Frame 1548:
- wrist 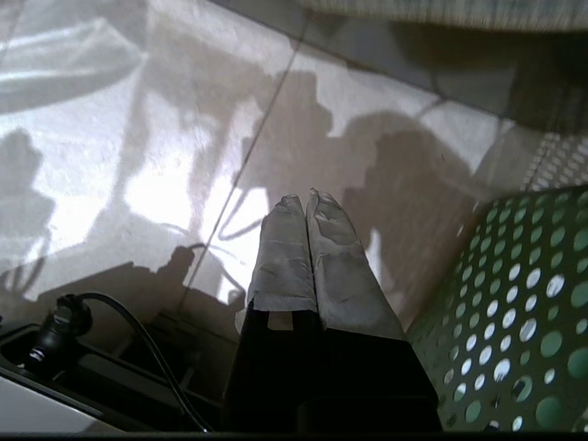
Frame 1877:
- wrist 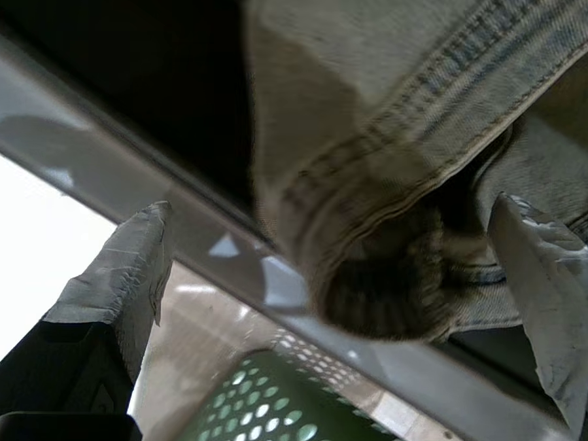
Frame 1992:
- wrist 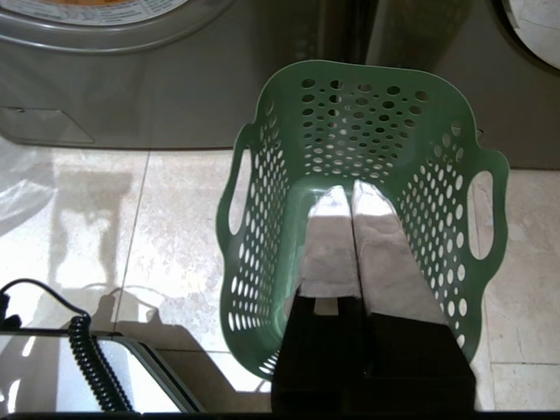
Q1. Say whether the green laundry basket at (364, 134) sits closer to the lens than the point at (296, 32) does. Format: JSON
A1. {"answer": false}

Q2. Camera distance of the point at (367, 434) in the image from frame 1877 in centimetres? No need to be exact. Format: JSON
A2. {"answer_cm": 39}

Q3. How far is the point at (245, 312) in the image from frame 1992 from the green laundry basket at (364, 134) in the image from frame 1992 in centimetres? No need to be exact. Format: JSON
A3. {"answer_cm": 33}

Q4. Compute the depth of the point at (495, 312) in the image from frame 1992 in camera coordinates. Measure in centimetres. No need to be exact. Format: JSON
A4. {"answer_cm": 66}

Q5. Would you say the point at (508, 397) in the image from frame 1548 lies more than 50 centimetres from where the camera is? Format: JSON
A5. {"answer": false}

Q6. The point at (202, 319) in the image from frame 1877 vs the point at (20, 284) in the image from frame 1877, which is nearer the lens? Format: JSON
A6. {"answer": "point at (20, 284) in the image from frame 1877"}

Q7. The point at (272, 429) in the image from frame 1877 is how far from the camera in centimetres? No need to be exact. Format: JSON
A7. {"answer_cm": 42}

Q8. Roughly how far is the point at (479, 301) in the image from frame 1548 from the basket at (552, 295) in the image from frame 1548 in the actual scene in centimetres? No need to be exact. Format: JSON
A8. {"answer_cm": 9}

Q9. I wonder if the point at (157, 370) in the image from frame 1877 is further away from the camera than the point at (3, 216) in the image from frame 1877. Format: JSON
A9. {"answer": true}

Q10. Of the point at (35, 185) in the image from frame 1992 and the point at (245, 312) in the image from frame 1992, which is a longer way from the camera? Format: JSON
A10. {"answer": "point at (35, 185) in the image from frame 1992"}

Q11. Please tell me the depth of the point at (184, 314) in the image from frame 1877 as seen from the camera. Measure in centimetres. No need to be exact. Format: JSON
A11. {"answer_cm": 53}

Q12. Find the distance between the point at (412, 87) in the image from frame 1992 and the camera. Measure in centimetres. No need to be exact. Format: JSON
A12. {"answer_cm": 48}

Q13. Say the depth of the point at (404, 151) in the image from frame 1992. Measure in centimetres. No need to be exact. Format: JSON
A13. {"answer_cm": 61}

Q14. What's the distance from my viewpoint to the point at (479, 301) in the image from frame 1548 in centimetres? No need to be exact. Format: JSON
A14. {"answer_cm": 39}

